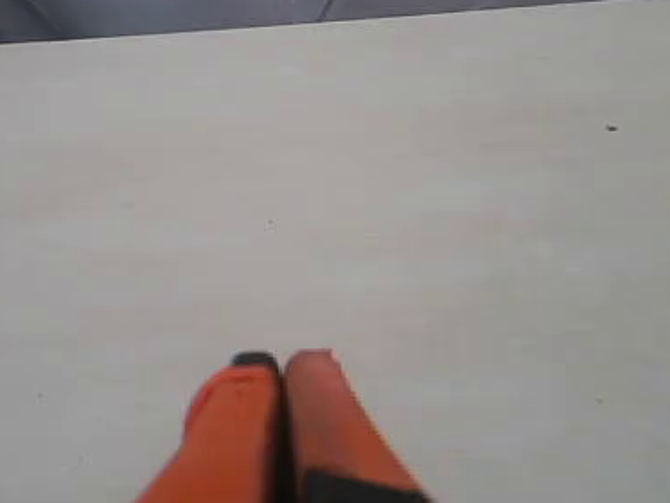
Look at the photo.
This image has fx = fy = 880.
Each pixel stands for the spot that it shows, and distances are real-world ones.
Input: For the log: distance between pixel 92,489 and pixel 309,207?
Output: 197 mm.
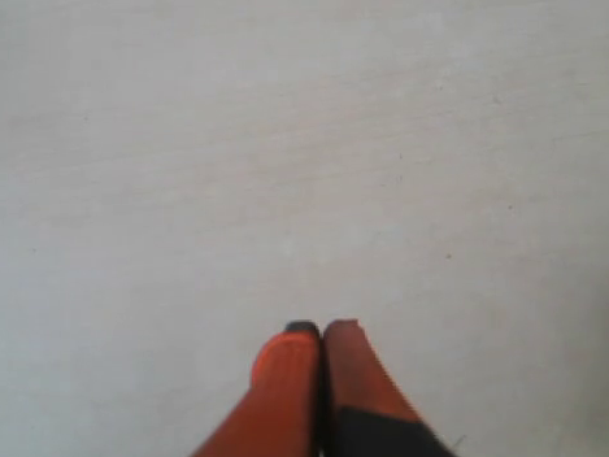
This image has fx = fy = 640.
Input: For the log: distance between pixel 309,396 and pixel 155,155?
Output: 182 mm.
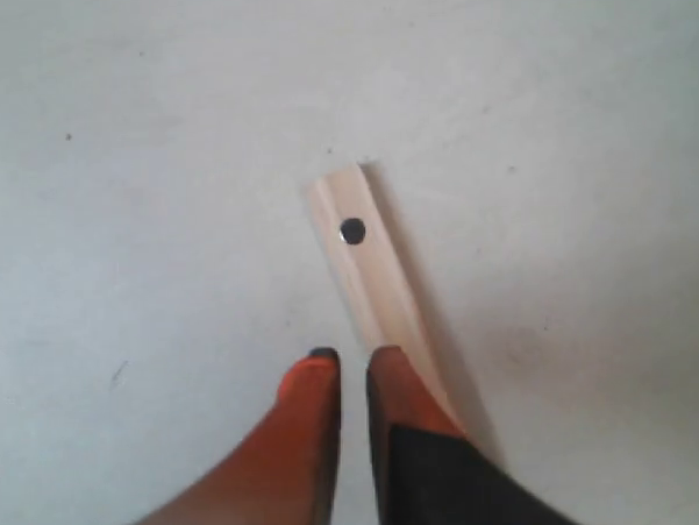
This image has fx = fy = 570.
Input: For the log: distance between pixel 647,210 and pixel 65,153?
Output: 167 mm.
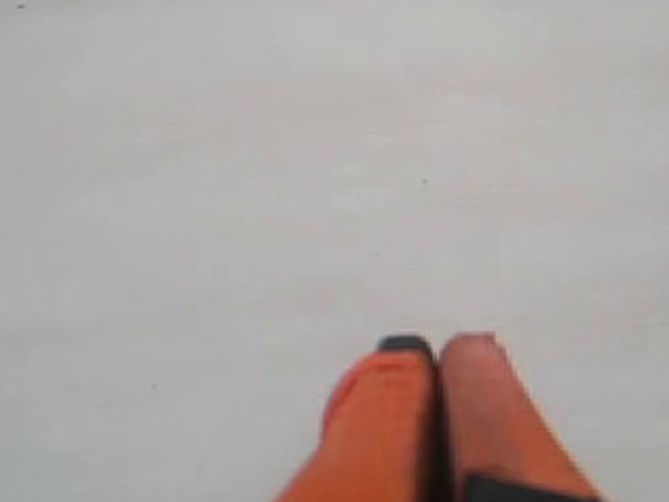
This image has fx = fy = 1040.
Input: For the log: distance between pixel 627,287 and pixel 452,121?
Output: 141 mm.
